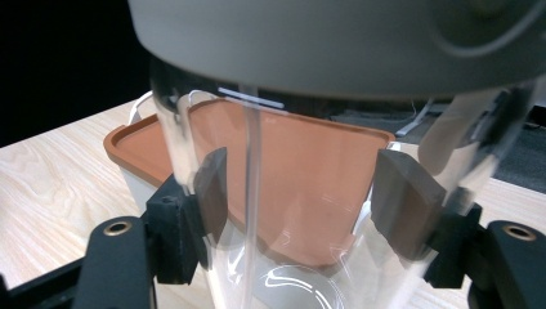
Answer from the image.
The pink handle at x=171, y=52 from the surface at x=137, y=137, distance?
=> I can't tell, because I don't see any pink handle.
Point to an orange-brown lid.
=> x=138, y=146
